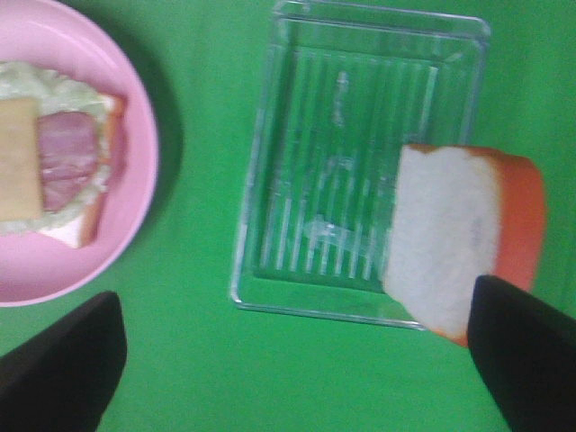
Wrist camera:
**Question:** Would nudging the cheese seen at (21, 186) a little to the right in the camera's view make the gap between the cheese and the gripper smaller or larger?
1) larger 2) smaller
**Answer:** 2) smaller

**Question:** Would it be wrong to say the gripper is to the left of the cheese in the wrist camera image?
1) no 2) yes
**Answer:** 2) yes

